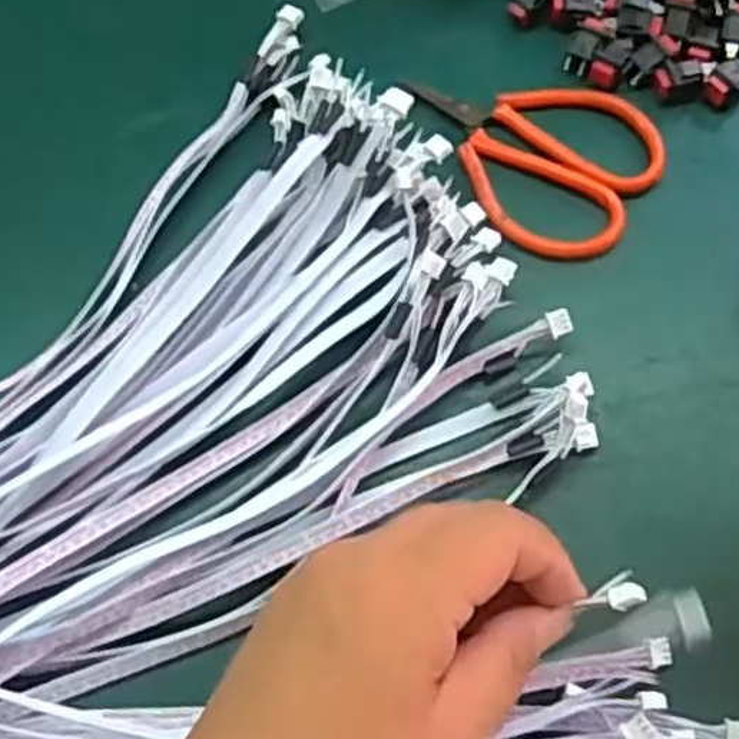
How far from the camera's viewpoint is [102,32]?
0.449 meters

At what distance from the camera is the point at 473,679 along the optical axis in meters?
0.251

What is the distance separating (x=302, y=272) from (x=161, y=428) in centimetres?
7.8

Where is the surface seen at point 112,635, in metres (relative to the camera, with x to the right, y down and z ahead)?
(-0.084, 0.087, 0.333)

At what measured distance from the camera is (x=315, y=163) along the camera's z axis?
14.85 inches

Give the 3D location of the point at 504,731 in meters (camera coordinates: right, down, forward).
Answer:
(0.043, 0.114, 0.305)

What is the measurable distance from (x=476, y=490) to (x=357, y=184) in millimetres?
125

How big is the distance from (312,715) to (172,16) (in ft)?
1.104

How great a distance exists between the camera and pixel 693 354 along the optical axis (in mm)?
356

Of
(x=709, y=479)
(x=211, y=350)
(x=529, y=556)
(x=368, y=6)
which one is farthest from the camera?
(x=368, y=6)

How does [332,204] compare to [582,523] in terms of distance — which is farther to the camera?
[332,204]

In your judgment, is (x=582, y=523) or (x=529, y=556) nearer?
(x=529, y=556)

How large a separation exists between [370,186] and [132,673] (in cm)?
19.2

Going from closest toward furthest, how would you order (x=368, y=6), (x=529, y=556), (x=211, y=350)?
(x=529, y=556), (x=211, y=350), (x=368, y=6)

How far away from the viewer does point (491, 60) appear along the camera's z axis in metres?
0.415

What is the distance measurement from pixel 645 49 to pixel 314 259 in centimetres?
16.8

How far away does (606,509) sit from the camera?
33.9 centimetres

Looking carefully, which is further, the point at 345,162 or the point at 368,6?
the point at 368,6

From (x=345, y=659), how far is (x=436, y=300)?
16.1 cm

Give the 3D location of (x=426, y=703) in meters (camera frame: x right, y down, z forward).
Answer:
(0.014, 0.082, 0.239)

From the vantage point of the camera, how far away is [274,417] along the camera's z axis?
36.3cm

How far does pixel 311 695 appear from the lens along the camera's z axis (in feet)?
0.771

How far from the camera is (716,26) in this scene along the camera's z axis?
0.391 m
